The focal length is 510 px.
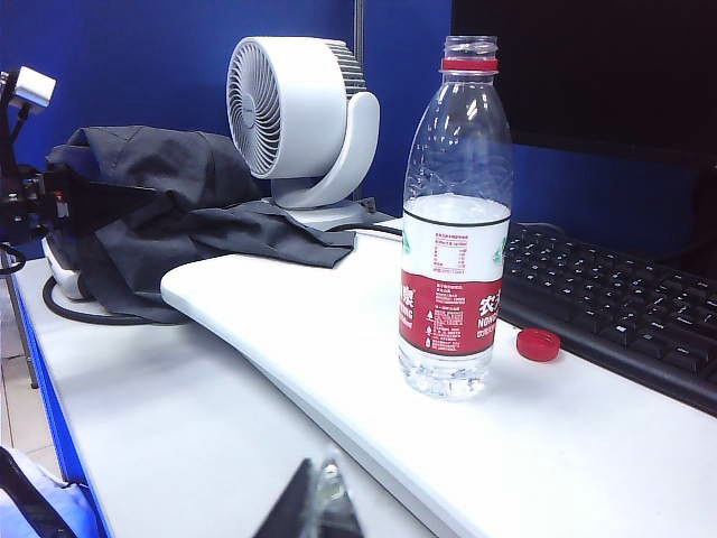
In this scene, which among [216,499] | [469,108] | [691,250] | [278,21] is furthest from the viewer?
[278,21]

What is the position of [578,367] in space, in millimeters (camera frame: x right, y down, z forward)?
(161, 75, 387)

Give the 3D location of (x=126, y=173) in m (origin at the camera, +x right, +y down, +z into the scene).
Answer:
(-0.261, -0.103, 0.559)

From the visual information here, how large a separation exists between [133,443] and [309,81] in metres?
0.490

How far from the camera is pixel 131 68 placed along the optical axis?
0.730 metres

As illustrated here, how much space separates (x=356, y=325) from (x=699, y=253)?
1.032 ft

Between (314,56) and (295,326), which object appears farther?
(314,56)

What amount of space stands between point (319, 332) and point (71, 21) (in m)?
0.565

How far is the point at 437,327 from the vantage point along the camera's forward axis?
32.5 cm

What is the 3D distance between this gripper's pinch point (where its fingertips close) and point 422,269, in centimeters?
22.8

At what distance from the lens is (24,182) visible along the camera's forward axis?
14.14 inches

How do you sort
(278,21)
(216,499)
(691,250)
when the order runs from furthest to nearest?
(278,21)
(691,250)
(216,499)

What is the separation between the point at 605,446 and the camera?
0.307 m

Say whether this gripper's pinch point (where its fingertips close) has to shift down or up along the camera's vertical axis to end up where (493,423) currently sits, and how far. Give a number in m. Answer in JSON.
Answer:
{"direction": "down", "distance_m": 0.062}

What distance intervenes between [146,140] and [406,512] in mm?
485

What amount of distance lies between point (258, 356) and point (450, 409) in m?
0.162

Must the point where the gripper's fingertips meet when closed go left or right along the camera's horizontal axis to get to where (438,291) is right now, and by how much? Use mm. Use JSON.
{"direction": "right", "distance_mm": 55}

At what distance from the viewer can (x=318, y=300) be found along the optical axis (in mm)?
486

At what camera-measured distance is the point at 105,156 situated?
55.7 centimetres

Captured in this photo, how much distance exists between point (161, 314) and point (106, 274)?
86 mm

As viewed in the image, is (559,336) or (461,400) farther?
(559,336)

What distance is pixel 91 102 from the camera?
2.341 feet

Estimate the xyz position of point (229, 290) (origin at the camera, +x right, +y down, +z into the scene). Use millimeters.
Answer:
(-134, 23, 501)

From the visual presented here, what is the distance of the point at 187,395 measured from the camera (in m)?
0.429

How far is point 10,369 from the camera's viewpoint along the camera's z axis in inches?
68.41

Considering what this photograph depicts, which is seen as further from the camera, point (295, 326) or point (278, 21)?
point (278, 21)

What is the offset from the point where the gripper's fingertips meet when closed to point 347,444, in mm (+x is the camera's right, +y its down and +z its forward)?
(-3, 81, 245)
